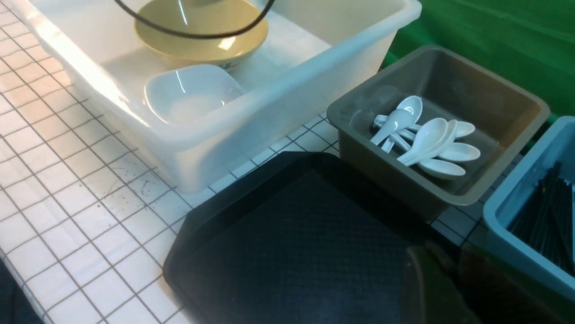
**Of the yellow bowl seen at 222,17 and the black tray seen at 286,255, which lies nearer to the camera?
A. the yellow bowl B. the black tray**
B

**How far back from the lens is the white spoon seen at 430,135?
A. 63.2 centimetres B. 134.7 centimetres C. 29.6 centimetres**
A

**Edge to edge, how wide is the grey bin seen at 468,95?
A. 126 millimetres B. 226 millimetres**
B

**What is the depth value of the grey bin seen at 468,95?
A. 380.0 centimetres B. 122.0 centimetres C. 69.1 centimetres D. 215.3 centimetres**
C

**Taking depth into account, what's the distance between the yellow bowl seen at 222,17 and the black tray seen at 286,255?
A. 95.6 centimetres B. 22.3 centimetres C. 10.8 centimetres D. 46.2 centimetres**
D

